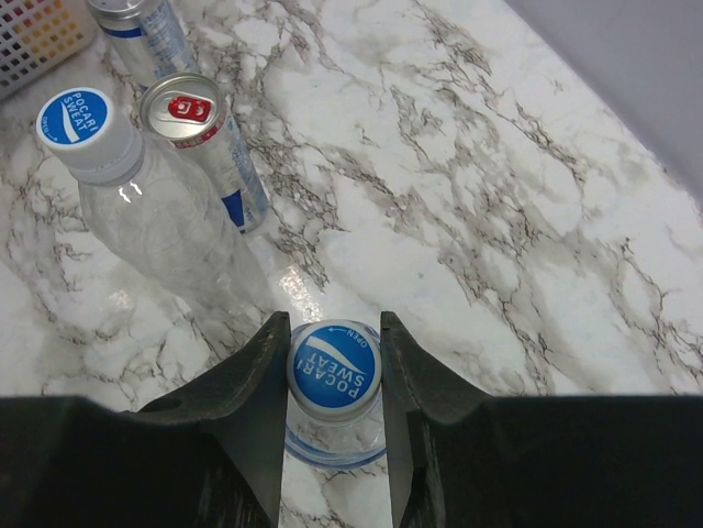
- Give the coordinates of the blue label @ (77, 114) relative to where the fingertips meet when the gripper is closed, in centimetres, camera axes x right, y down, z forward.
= (-9.8, -7.6, 1.1)
